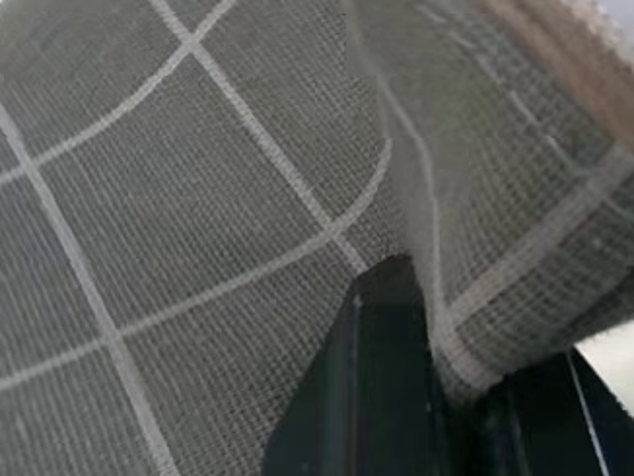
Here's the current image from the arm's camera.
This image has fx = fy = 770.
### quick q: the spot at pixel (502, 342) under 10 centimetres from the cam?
Yes

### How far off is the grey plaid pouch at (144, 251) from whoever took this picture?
11.0 centimetres

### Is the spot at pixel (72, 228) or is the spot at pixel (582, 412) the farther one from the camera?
The spot at pixel (72, 228)

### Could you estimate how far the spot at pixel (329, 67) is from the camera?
11.0 centimetres

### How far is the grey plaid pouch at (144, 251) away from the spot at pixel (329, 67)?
3.7 centimetres

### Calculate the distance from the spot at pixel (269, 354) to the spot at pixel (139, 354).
1.7 centimetres

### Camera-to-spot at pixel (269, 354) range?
9.5 centimetres

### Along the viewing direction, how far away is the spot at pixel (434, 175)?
6.9 centimetres

